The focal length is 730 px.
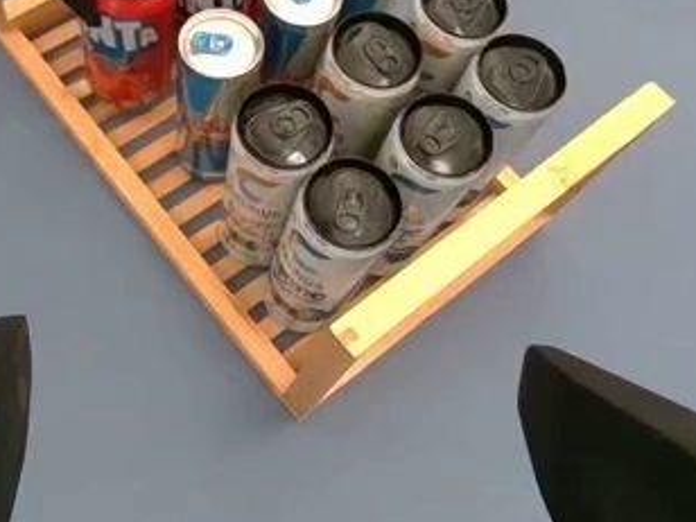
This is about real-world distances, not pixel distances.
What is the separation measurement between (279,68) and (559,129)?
10.88 inches

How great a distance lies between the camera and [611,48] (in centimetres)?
69.1

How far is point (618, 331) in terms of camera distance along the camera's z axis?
0.58m

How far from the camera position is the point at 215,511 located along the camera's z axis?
0.46 metres

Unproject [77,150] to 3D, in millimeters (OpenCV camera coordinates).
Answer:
(-209, -86, 539)

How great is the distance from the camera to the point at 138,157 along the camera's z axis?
54.3cm

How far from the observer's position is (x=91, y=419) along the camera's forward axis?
1.508 ft

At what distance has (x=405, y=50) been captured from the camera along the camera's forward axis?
0.44 meters

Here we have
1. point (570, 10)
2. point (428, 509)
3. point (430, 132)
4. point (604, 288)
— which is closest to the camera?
point (430, 132)

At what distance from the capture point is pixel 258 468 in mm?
472

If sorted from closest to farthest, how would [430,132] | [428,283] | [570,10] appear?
[428,283], [430,132], [570,10]

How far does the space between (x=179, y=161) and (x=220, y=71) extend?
14.4cm

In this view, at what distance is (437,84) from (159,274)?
23.0 centimetres

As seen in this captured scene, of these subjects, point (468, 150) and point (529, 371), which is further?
point (468, 150)

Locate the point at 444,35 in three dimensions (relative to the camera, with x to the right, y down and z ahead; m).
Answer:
(0.056, -0.136, 0.448)

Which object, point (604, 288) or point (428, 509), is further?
point (604, 288)

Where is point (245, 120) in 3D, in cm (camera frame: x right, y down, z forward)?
(-5.8, -7.8, 39.9)

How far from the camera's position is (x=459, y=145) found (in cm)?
42.1

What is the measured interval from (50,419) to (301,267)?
0.20 metres

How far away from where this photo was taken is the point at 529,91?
17.39 inches

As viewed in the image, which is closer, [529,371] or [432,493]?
[529,371]

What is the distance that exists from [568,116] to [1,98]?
0.47m

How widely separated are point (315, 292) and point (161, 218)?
0.461ft
